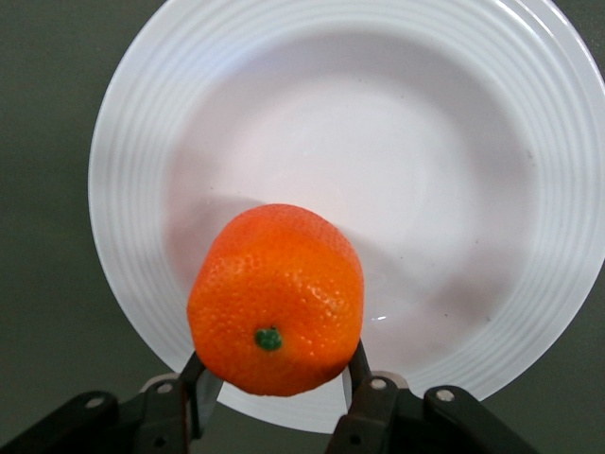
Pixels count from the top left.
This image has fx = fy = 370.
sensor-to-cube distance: No cube in view
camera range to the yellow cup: No yellow cup visible
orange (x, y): (276, 300)
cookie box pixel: Cookie box not visible
